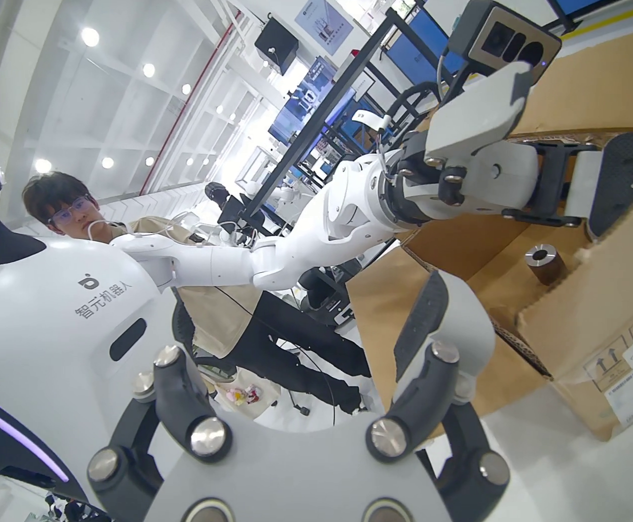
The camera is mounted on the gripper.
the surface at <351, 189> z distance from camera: 26.8cm
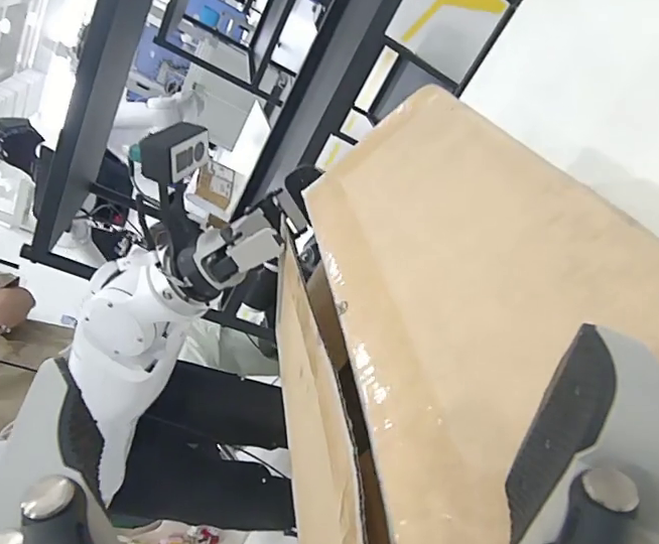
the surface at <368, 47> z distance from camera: 73.2cm
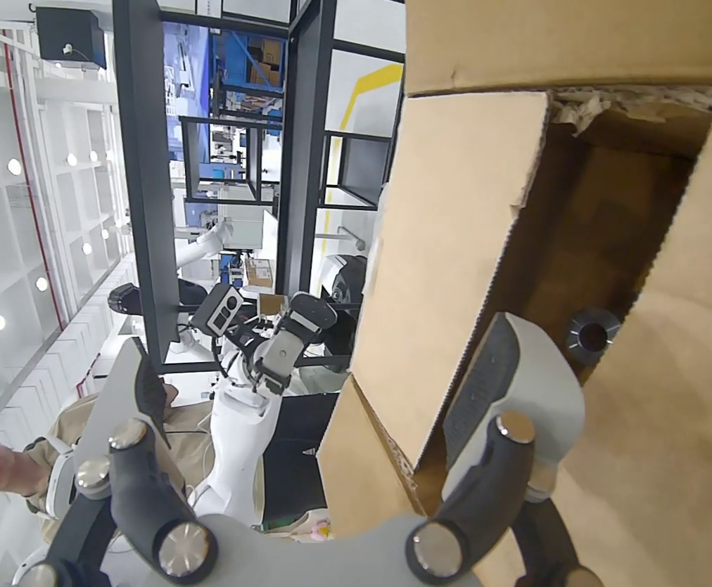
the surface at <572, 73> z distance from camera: 11.3cm
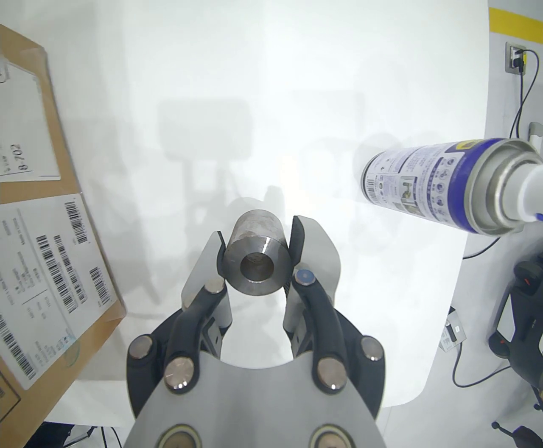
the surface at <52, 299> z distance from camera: 12.8cm
